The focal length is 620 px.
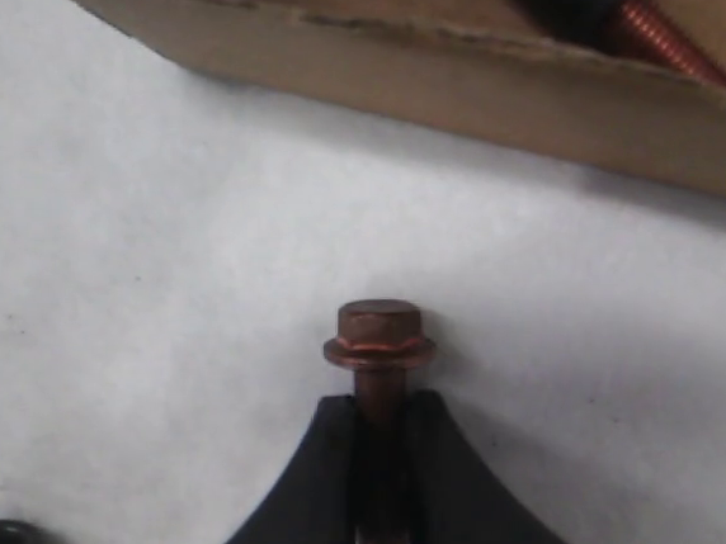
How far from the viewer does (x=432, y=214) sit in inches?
4.84

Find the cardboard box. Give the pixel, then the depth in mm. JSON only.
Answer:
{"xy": [381, 67], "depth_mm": 88}

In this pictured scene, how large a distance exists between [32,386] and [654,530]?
130 millimetres

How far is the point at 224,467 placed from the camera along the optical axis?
13.2cm

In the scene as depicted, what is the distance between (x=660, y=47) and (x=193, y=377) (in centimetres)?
10.6

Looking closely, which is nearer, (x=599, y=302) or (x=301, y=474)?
(x=301, y=474)

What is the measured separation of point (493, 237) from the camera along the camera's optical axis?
0.12 metres

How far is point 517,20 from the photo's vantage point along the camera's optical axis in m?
0.12

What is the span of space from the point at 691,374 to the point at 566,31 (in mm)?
68

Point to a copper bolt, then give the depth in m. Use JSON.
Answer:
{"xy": [381, 343], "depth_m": 0.105}

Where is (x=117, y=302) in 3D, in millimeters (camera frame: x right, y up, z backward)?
(-52, -6, -133)

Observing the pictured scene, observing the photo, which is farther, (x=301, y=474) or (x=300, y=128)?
(x=300, y=128)

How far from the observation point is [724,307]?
11.7 cm

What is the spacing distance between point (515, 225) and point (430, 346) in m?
0.03

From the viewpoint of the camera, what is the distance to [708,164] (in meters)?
0.09

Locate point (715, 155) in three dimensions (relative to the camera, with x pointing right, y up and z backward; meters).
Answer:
(0.051, 0.017, -0.089)

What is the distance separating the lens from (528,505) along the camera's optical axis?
0.12 metres

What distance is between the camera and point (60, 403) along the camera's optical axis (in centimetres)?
13.6
